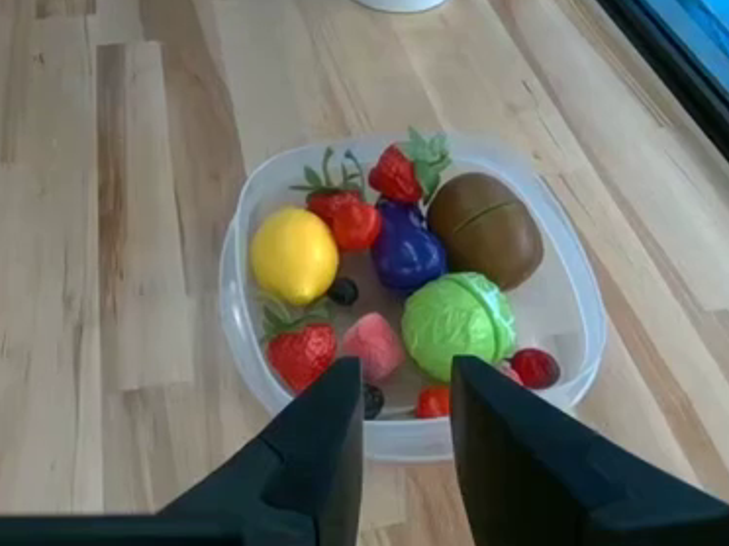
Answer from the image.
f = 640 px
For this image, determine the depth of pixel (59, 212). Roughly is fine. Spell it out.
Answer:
thirty-six centimetres
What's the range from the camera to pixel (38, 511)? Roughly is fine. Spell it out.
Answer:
twenty-six centimetres
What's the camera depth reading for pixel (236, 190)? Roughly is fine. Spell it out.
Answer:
thirty-eight centimetres
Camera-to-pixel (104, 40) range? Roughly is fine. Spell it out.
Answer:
forty-six centimetres
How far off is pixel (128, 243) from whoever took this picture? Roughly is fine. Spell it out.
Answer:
thirty-five centimetres
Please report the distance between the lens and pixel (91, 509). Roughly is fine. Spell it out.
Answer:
twenty-seven centimetres
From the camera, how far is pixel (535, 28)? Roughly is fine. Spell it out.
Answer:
fifty-two centimetres
